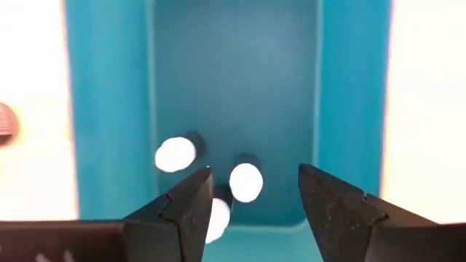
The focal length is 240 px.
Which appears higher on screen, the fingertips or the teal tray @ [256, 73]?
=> The teal tray @ [256, 73].
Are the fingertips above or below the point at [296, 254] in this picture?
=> Above.
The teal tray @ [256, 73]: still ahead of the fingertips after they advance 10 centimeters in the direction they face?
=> No.
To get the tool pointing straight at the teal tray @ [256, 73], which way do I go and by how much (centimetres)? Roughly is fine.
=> 0 centimeters right and 4 centimeters up.
